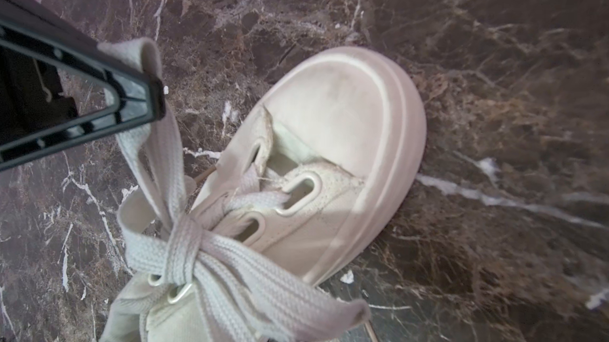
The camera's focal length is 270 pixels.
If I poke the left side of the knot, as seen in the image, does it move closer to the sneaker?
yes
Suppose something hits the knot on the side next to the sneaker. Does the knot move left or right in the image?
left
